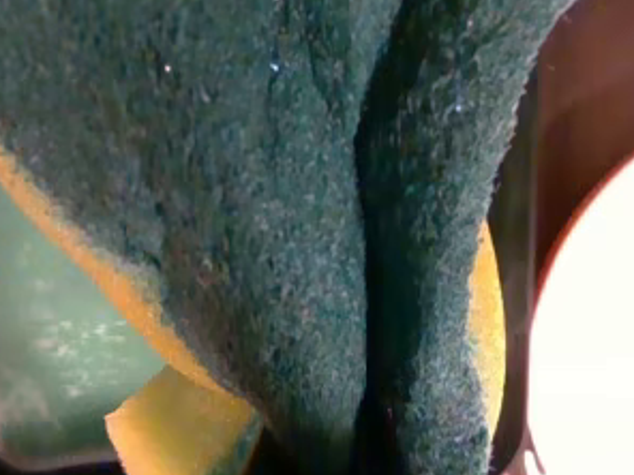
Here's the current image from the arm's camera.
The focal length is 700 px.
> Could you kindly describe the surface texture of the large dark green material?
Rough and fibrous
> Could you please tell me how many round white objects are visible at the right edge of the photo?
There is one round white object at the right edge.
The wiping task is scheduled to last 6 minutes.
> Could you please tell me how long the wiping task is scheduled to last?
6 minutes
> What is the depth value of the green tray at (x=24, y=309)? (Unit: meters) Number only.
0.237
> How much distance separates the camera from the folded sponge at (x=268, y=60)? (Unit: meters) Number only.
0.079
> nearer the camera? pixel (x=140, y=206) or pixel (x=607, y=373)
pixel (x=140, y=206)
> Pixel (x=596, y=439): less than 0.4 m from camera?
Yes
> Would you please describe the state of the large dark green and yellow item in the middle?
Folded or creased
